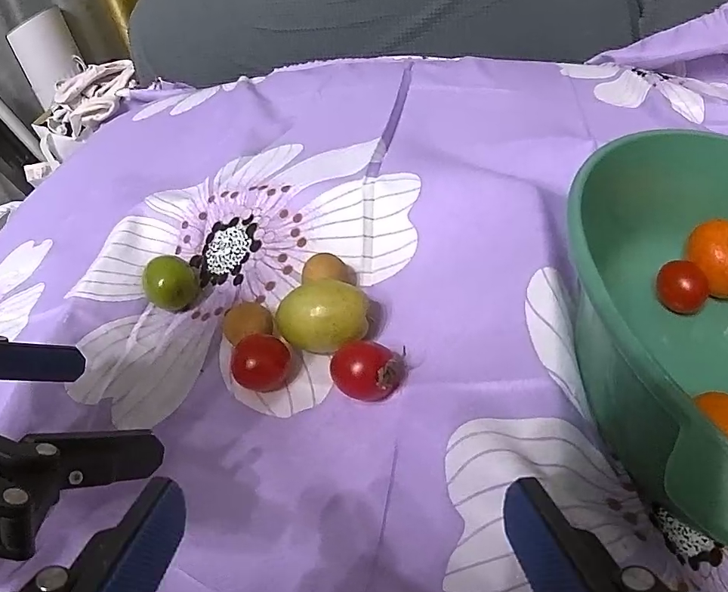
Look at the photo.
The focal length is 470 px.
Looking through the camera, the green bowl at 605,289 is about 12.2 cm away.
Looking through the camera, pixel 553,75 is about 42.3 cm away.
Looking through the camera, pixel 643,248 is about 21.3 cm away.
